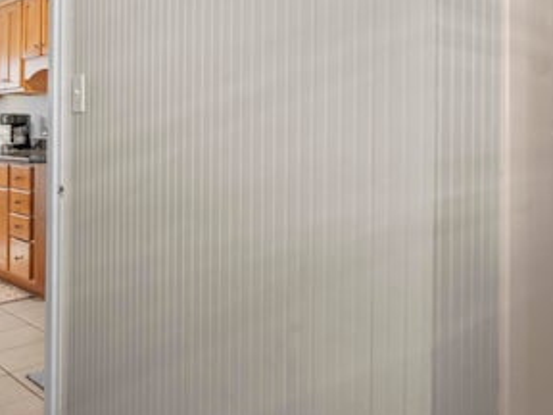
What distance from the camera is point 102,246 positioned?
2.12 meters

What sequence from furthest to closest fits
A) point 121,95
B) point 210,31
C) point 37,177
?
point 37,177 > point 121,95 > point 210,31

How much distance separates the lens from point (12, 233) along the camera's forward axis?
4615 mm

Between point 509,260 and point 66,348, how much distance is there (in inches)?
66.9

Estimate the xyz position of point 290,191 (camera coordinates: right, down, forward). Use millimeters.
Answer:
(39, -41, 1405)

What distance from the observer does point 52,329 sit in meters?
2.38

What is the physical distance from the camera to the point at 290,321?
56.7 inches

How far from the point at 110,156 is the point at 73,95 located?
342mm

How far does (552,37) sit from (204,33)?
913 mm

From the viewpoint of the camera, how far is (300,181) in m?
1.38

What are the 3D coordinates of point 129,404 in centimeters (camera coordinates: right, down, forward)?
(-43, 59, 203)

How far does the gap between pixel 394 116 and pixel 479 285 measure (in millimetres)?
406

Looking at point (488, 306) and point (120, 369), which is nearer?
point (488, 306)

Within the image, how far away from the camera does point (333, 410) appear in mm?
1351

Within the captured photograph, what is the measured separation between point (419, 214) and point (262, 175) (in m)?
0.47

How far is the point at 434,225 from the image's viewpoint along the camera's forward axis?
44.1 inches

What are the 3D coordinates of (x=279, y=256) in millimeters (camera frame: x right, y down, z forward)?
(15, 111, 1458)

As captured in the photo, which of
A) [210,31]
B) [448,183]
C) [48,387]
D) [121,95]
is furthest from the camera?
[48,387]

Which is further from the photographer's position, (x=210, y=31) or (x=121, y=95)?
(x=121, y=95)

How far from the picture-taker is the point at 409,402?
118 cm

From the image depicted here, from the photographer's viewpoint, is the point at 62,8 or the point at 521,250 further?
the point at 62,8

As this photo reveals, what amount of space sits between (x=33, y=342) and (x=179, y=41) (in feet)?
7.91

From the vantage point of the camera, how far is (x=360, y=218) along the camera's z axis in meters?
1.25
